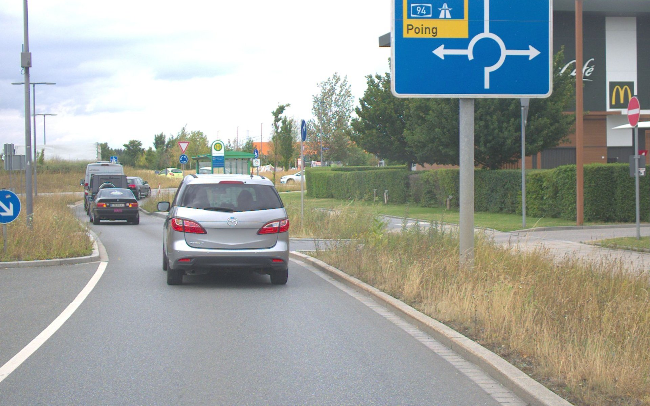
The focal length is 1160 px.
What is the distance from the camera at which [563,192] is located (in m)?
33.4

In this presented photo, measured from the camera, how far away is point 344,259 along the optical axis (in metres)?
20.6

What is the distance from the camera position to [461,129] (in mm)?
37691

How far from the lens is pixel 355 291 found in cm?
1644

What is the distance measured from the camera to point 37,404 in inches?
317

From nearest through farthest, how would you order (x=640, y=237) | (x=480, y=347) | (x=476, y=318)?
(x=480, y=347) < (x=476, y=318) < (x=640, y=237)

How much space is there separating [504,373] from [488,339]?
1.67 m

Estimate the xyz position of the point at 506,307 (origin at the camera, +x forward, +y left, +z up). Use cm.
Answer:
(1082, -171, -101)

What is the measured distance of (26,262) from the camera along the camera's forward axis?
65.9 feet

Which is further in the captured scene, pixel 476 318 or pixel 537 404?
pixel 476 318

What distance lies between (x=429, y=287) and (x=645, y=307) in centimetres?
307

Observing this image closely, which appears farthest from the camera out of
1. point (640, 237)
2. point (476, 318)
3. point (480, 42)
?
point (640, 237)

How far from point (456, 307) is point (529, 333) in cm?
274

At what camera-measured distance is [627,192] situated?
99.6ft

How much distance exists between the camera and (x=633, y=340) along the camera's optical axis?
9231 millimetres

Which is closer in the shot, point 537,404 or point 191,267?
point 537,404

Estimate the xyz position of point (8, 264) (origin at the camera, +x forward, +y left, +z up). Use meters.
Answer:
(19.70, 5.34, -1.10)

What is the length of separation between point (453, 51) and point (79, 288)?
6556mm

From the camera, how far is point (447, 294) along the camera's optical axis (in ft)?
42.7

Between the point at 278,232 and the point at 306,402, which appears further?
the point at 278,232

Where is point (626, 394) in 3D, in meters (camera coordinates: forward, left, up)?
(7.45, -1.95, -1.25)

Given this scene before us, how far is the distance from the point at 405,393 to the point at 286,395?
0.89 metres

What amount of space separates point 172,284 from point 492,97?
5688 mm
